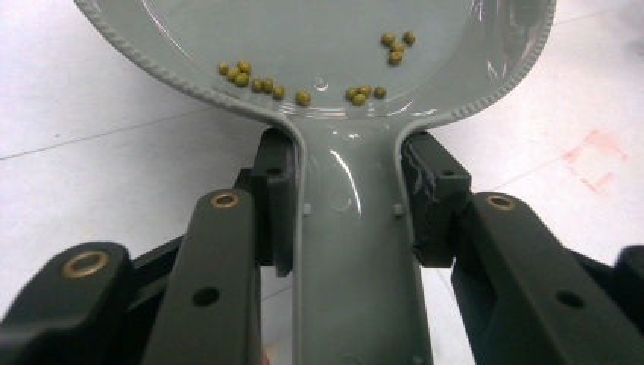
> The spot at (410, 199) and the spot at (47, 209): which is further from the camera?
spot at (47, 209)
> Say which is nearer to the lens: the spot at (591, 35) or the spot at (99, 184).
spot at (99, 184)
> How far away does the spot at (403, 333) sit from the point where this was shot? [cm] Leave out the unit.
7.2
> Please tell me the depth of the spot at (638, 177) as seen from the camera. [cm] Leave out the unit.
19.5
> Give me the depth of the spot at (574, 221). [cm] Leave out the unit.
17.3
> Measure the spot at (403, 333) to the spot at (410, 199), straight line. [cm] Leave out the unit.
3.2
